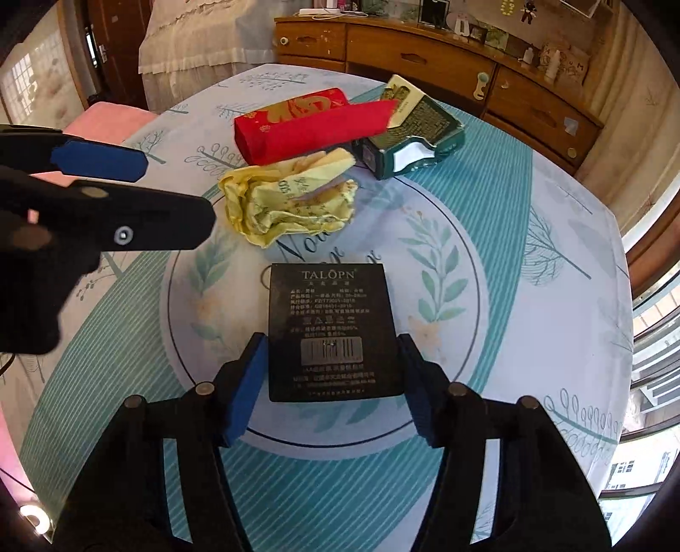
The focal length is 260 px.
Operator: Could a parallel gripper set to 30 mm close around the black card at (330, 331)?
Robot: no
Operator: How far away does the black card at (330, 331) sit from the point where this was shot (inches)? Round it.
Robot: 5
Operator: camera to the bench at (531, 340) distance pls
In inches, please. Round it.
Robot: 5
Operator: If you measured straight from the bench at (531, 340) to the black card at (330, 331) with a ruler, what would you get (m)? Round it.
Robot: 0.13
